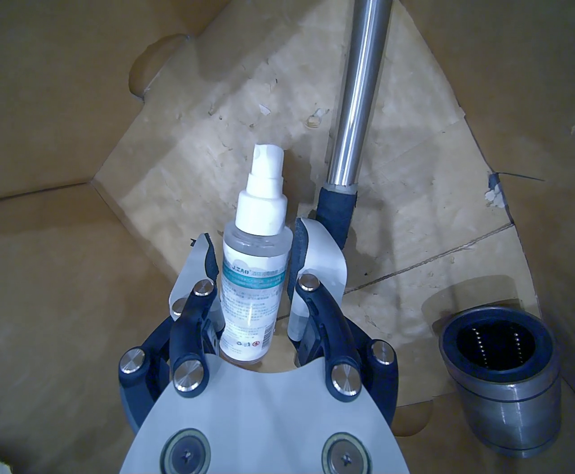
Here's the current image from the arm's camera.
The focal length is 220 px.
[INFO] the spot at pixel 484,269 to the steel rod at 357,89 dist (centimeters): 12.2
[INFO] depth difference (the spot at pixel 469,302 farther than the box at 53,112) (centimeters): 3.1
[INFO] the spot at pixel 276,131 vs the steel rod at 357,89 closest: steel rod at 357,89
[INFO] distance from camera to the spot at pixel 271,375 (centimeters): 5.8
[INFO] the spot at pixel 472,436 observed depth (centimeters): 12.1
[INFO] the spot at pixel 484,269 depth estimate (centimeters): 11.4
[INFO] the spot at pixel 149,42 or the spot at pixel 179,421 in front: spot at pixel 179,421
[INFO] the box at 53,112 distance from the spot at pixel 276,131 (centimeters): 10.4
